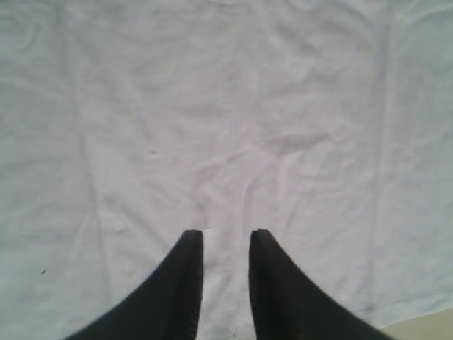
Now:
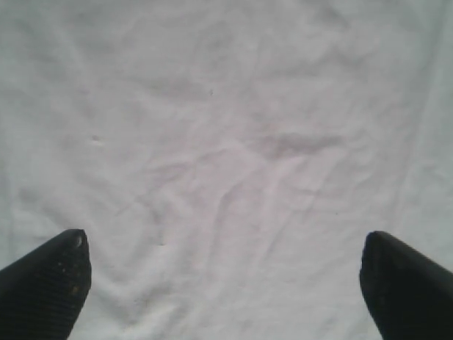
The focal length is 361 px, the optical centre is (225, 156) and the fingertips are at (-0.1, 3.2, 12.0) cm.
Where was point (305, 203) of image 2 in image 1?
[308, 186]
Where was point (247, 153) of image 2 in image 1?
[260, 152]
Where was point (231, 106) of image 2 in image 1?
[245, 119]
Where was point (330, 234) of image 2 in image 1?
[330, 209]
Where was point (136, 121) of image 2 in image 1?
[180, 137]
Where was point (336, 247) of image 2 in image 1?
[337, 218]
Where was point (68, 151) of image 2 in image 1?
[135, 164]
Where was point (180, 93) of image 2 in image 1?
[209, 114]
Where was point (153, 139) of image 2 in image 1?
[193, 149]
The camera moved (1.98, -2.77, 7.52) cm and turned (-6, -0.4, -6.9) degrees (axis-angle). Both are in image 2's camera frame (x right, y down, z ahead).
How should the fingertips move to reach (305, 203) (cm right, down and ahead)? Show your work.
In image 1: (308, 186)
Lens distortion: small
With the camera's turn undone = (308, 186) rotated by (6, 0.4, 6.9) degrees = (308, 158)
Shift in y = 158 − 203 = -45 px
Pixels from centre = 158 − 156 = 2 px
Depth = (focal length × move down − pixels from centre × move ahead) ÷ shift = (361 × (-2.77) − 2 × 7.52) ÷ (-45) = (-999.97 − 15.04) ÷ (-45) = -1015.01 ÷ (-45) = 22.6 cm
Right of the camera = (x − centre x) × depth ÷ focal length = (305 − 225) × 22.6 ÷ 361 = 5.0 cm
Down from the camera = (y − centre y) × depth ÷ focal length = (203 − 156) × 22.6 ÷ 361 = 2.9 cm
From the fingertips = (right, down, depth) − fingertips = (5.0, 2.9, 22.6) − (-0.1, 3.2, 12.0) = (5.1, -0.3, 10.6) cm
Is that point where the fingertips would close? no
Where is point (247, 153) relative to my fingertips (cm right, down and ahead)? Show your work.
In image 1: (260, 152)
Lens distortion: small
With the camera's turn undone = (260, 152) rotated by (6, 0.4, 6.9) degrees = (265, 119)
Shift in y = 119 − 153 = -34 px
Pixels from centre = 119 − 156 = -37 px
Depth = (focal length × move down − pixels from centre × move ahead) ÷ shift = (361 × (-2.77) − (-37) × 7.52) ÷ (-34) = (-999.97 − (-278.24)) ÷ (-34) = -721.73 ÷ (-34) = 21.2 cm
Right of the camera = (x − centre x) × depth ÷ focal length = (247 − 225) × 21.2 ÷ 361 = 1.3 cm
Down from the camera = (y − centre y) × depth ÷ focal length = (153 − 156) × 21.2 ÷ 361 = -0.2 cm
From the fingertips = (right, down, depth) − fingertips = (1.3, -0.2, 21.2) − (-0.1, 3.2, 12.0) = (1.4, -3.4, 9.2) cm
Is that point where the fingertips would close? no
